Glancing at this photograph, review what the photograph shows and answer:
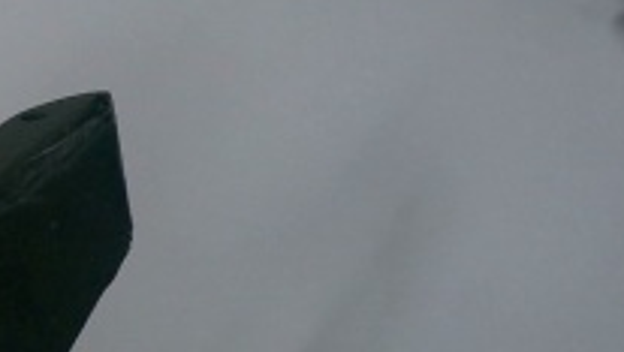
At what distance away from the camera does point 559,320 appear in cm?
19.2

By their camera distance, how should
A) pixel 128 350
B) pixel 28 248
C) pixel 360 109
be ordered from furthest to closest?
pixel 360 109, pixel 128 350, pixel 28 248

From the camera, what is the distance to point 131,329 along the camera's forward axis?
0.195 meters

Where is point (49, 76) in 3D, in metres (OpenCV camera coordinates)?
(-0.088, -0.034, 0.233)

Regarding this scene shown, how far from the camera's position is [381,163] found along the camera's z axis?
8.53 inches

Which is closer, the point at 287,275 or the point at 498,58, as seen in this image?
the point at 287,275

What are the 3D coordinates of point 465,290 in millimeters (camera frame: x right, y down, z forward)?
(47, 35, 198)

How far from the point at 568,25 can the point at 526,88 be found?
0.122 ft

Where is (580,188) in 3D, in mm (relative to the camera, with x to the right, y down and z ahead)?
(90, 4, 211)

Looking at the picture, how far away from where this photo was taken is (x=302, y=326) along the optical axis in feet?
0.637

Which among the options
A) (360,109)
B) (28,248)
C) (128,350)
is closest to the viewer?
(28,248)

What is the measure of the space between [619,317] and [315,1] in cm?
15.5

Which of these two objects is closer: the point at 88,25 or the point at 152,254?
the point at 152,254

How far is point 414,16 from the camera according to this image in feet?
0.805

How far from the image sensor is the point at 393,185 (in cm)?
21.3

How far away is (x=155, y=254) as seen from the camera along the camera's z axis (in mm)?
204

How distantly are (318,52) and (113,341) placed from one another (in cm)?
11.6

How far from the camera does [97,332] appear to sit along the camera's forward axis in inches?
7.65

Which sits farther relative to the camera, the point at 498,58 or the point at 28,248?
the point at 498,58

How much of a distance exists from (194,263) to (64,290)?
0.396 feet

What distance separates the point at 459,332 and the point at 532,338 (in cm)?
2.2

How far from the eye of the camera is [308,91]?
0.230 m

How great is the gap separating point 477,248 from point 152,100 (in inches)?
4.69
